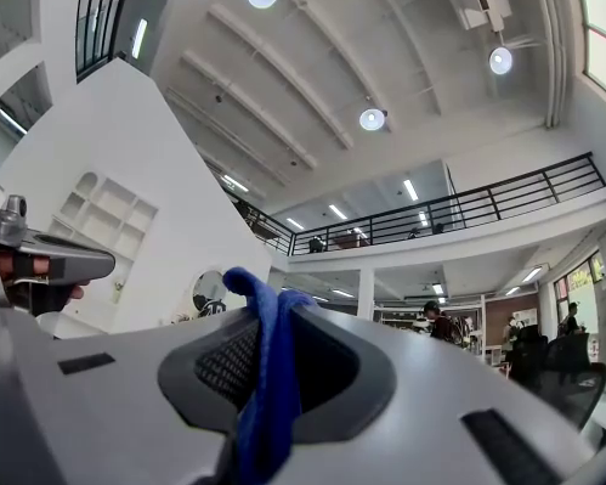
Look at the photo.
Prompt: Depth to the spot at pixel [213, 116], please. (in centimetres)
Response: around 461.1 cm

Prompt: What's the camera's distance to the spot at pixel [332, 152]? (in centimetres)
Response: around 546.9 cm

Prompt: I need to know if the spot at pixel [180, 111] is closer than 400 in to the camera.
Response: yes

